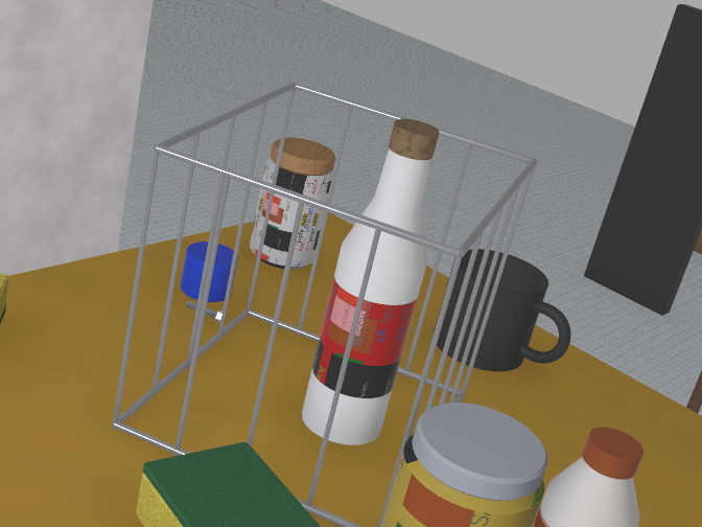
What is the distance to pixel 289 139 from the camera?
1.005 meters

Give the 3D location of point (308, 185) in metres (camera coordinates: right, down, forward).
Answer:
(-0.038, -0.070, 0.973)

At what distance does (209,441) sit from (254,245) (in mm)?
307

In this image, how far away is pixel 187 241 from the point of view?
1.021 m

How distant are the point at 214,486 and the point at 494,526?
16.4 cm

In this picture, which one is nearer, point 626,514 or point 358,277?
point 626,514

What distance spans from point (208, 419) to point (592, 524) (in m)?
0.292

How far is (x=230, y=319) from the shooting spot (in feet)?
2.958

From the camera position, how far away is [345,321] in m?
0.738

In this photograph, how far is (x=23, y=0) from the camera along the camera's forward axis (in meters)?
1.166

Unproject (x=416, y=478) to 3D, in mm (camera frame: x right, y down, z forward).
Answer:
(36, 120, 604)

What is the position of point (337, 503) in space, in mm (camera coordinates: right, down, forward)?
(-9, 157, 710)

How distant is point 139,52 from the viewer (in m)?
1.321

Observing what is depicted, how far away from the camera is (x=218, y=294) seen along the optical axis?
0.920 meters

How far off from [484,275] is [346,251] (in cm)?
27.0

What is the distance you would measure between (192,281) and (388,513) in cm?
34.5

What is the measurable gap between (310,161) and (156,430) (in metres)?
0.322

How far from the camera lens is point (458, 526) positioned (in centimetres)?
59.4

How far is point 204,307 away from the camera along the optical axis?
0.670m
